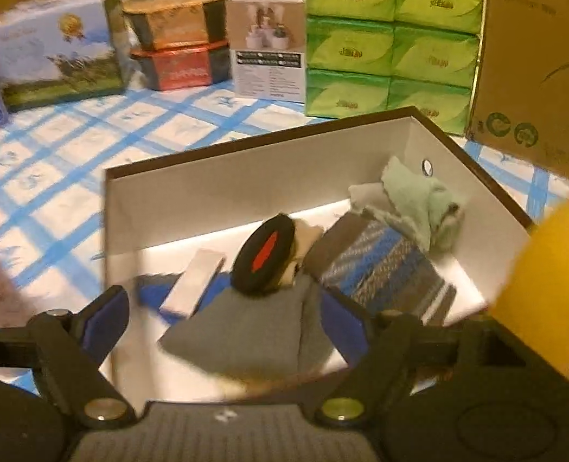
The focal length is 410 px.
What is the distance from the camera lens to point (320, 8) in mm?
522

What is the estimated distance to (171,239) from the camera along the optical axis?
1.457 ft

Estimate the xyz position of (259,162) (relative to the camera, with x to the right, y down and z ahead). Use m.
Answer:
(-0.026, -0.069, 0.410)

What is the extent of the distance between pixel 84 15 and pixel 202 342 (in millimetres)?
619

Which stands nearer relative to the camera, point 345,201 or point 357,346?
point 357,346

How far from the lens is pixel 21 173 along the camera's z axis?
1.798 ft

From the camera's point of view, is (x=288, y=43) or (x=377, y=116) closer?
(x=377, y=116)

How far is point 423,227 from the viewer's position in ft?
1.282

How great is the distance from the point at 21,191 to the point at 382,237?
508mm

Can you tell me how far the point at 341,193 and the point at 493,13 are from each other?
33.8cm

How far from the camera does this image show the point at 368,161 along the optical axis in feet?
1.515

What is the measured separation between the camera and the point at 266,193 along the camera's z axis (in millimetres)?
442

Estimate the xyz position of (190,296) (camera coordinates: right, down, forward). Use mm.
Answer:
(-89, 64, 378)

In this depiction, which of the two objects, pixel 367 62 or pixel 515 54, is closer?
pixel 515 54

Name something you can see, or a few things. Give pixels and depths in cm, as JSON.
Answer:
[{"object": "blue-checked sheet", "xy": [63, 155], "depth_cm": 57.8}]

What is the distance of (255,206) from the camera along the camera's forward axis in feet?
1.480

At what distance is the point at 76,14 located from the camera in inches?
23.23

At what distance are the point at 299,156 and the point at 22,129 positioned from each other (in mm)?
575
